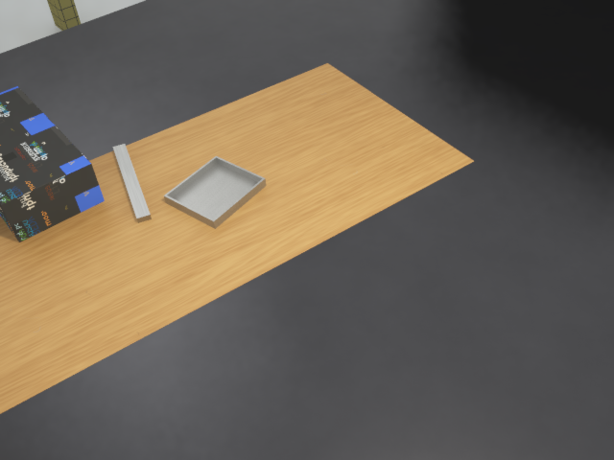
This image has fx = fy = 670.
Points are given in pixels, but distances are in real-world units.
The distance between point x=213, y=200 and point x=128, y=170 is 12.1 centimeters.
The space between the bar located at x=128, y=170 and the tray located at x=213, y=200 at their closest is 2.1 centimeters.
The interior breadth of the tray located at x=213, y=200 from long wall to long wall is 7.2 centimeters.
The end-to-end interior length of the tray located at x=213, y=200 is 8.2 centimeters.
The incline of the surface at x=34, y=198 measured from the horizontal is 90 deg.
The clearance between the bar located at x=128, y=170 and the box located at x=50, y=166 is 2.8 centimeters.
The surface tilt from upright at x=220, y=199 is 90 deg.
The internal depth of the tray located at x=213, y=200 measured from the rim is 0.9 centimeters.
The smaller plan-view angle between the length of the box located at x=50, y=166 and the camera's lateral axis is 51 deg.
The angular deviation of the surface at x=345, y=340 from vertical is 90 deg.
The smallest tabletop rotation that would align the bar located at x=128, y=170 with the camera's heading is 19 deg.
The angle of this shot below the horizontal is 44 deg.
